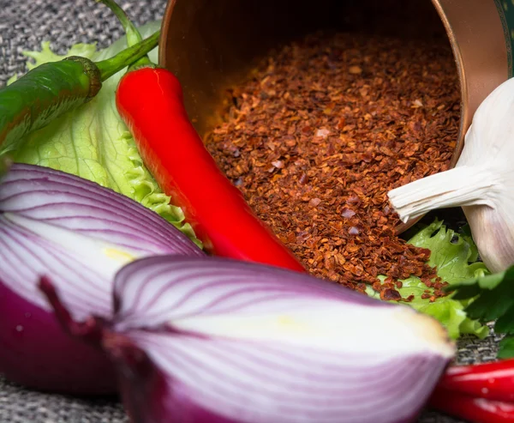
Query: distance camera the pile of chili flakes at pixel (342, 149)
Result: About 12.0 in.
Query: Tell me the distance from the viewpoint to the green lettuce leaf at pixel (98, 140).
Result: About 12.2 in.
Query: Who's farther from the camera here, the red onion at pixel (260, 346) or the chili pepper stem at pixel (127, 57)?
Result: The chili pepper stem.
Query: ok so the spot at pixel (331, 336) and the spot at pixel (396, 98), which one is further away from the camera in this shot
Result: The spot at pixel (396, 98).
